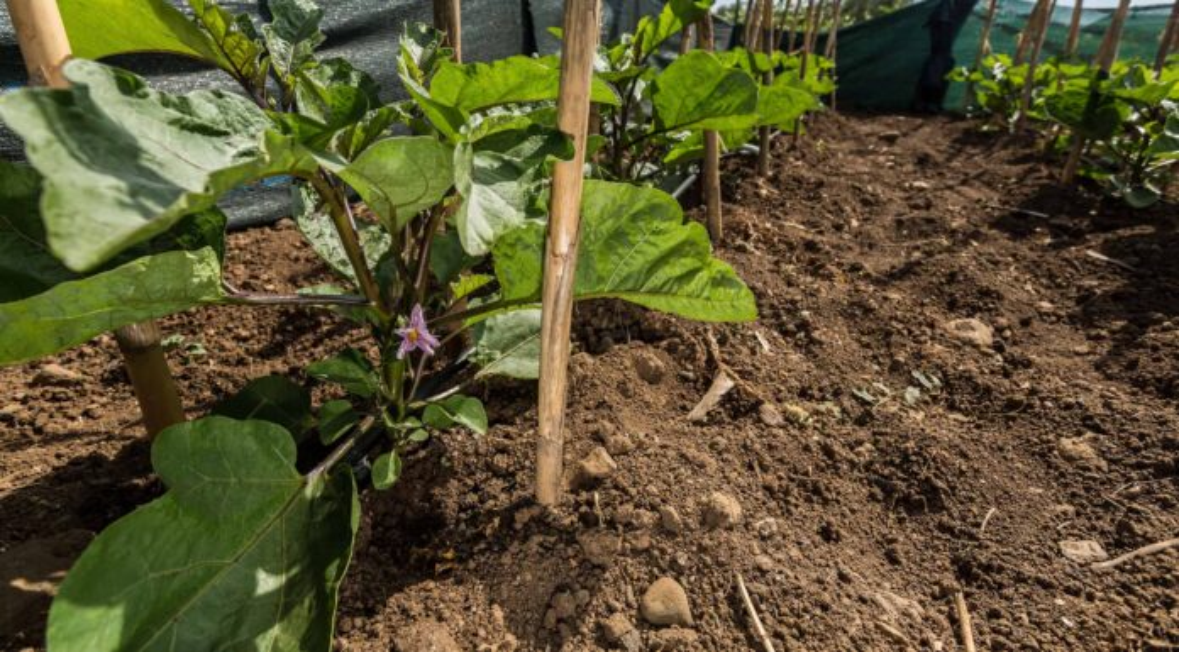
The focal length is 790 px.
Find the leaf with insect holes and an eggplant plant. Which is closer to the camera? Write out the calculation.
Leaf with insect holes: at (632, 258), depth: about 66.7 cm
Eggplant plant: at (1125, 127), depth: about 166.0 cm
Compare the depths: 66.7 < 166.0
Answer: leaf with insect holes
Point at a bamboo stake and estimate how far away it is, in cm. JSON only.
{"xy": [710, 151], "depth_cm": 118.6}
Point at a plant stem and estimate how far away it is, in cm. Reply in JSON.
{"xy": [349, 237], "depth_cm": 63.4}
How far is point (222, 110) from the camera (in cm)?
50.1
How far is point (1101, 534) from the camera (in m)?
0.763
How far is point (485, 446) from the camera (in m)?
0.785
